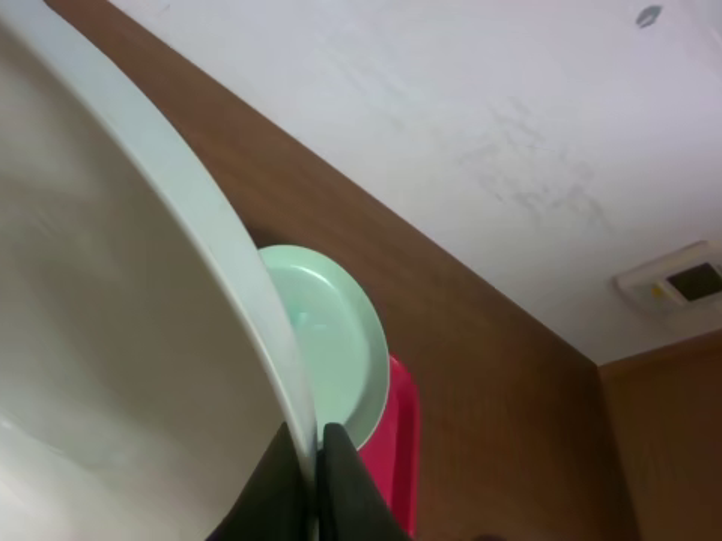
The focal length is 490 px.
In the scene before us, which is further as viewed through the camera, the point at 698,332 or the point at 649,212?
the point at 698,332

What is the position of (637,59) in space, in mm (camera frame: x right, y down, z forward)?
(266, -206, 501)

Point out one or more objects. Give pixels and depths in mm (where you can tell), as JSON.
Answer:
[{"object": "red tray", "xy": [393, 436], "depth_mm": 477}, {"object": "white plate", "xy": [30, 301]}, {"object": "mint green plate", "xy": [330, 338], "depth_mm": 457}]

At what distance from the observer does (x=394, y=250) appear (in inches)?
24.97

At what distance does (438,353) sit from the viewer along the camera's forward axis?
601 millimetres

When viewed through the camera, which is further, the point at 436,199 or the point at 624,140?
the point at 436,199

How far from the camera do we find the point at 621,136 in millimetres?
568

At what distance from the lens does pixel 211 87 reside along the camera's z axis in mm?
519

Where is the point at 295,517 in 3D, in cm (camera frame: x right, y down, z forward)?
(-0.9, 3.3, 6.3)

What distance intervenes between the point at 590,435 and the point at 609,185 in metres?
0.404

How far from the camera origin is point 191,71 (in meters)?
0.509

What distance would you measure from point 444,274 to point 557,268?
0.177m

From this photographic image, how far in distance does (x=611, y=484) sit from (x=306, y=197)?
64.1cm

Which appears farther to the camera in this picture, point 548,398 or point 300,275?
point 548,398

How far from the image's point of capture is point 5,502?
0.148 m

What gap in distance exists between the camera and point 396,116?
56.0 centimetres

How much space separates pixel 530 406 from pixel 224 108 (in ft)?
1.834

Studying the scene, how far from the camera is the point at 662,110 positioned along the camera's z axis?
21.35 inches
